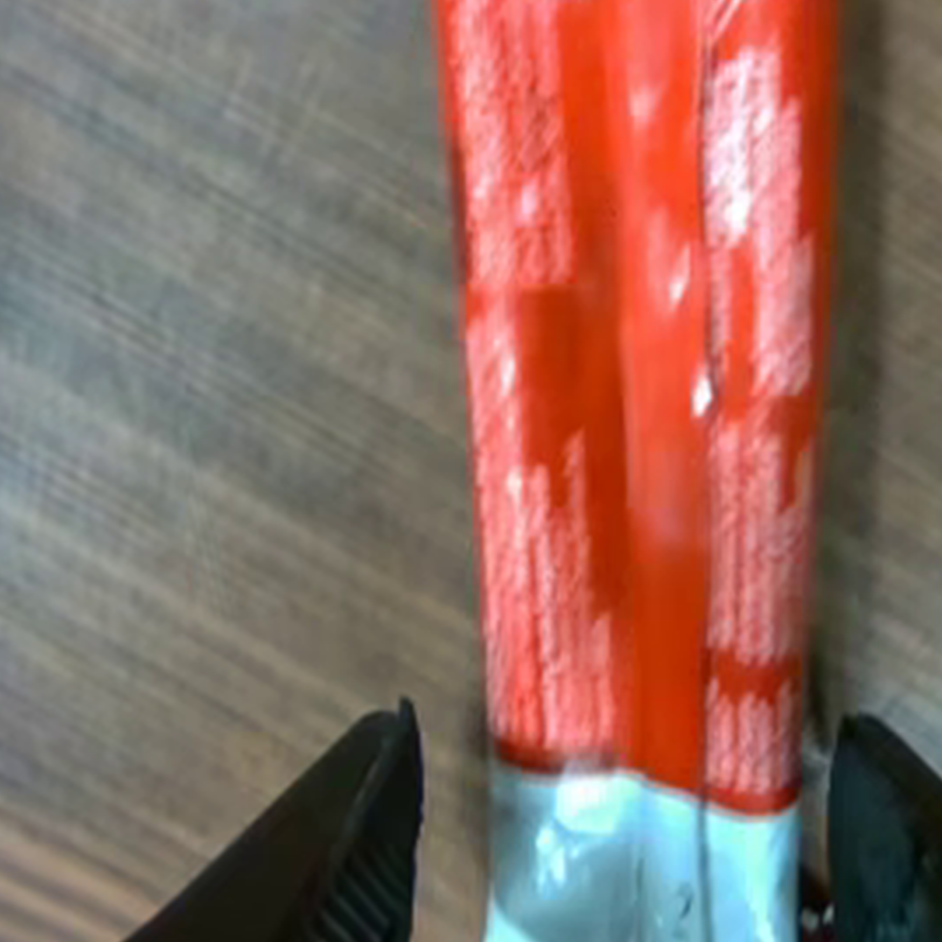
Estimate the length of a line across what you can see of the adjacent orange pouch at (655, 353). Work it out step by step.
True size ≈ 2.5 cm
Edges: (467, 353), (817, 353)
Size in pixels = 817 − 467 = 350 px
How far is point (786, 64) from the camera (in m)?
0.074
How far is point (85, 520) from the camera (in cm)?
10.3
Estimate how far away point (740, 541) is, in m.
0.082
